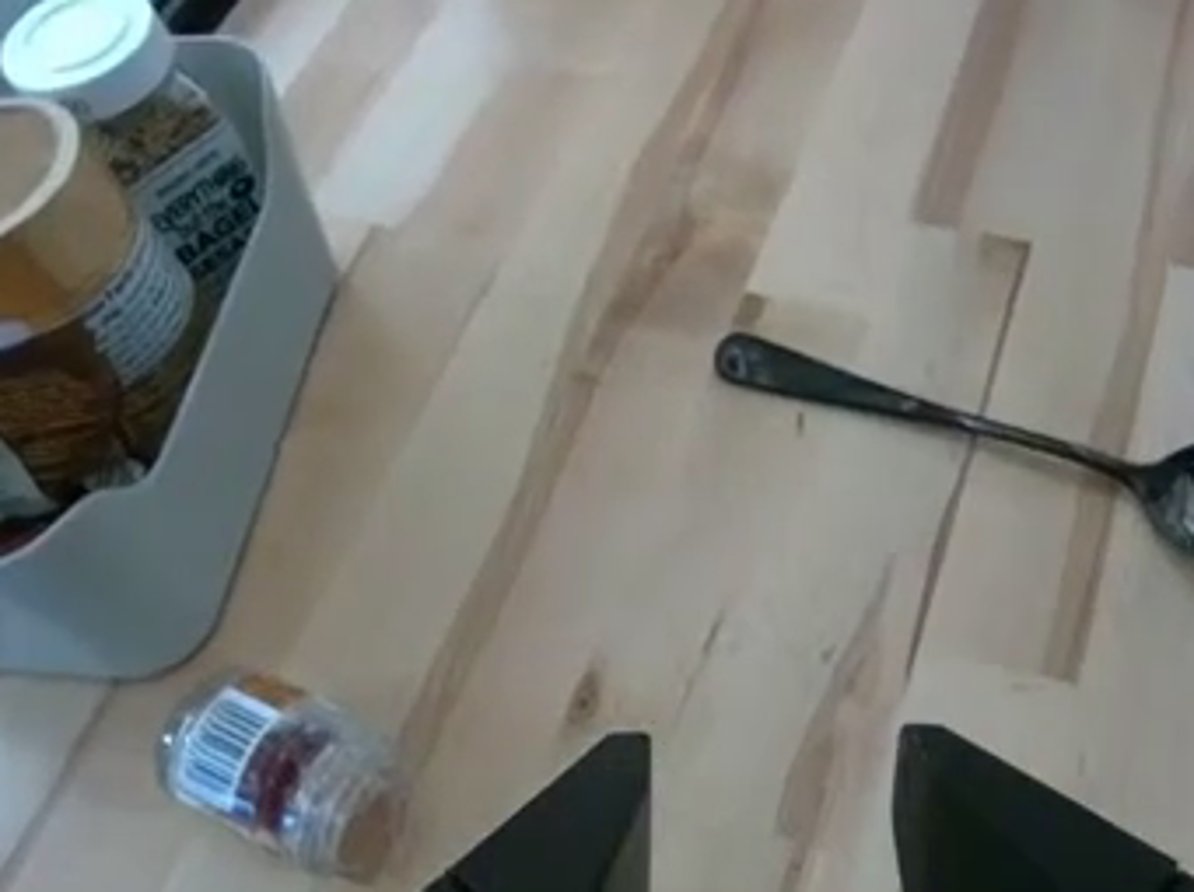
(1) Does the small jar measure less than 2.1 cm from side to side? Return a boolean.
Solution: False
(2) Next: the small jar or the white bin, which is closer to the camera?
Solution: small jar
(3) What's your best estimate of how long the small jar is, in cm? No need to be exact. Digits only.
Solution: 6
(4) Quick check: how far is the white bin at (211, 463) from the small jar at (278, 767), in cm? No need to be exact. Digits only.
Solution: 10
